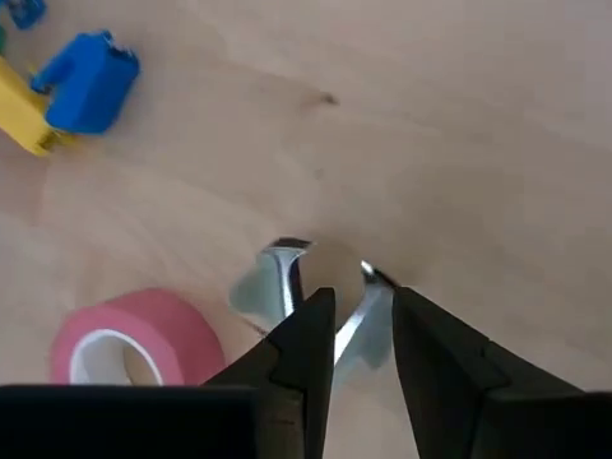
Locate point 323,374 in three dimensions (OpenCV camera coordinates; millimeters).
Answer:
(3, 26, 74)

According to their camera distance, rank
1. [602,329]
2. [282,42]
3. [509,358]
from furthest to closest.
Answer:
[282,42] → [602,329] → [509,358]

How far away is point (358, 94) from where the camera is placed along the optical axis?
0.14 meters

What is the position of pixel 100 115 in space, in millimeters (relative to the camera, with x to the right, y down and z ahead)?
(-79, -44, 162)

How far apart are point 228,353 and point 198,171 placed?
0.07 metres

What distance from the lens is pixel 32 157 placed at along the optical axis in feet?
0.62

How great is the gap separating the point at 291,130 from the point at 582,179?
0.305 ft

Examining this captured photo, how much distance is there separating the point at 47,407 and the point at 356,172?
0.12 m

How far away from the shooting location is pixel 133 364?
177 millimetres

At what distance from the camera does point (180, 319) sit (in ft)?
0.51

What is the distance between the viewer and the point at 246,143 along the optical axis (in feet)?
0.50

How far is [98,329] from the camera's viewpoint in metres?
0.15

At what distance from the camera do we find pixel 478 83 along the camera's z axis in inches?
4.91

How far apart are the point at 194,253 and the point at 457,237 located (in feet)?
0.32

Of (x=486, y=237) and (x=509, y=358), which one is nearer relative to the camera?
(x=509, y=358)

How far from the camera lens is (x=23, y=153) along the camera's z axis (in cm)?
18.9

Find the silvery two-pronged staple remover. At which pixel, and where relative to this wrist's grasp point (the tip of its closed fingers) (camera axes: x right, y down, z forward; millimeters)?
(286,277), offset (-22, -4, 36)

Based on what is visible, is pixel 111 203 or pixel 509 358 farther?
pixel 111 203
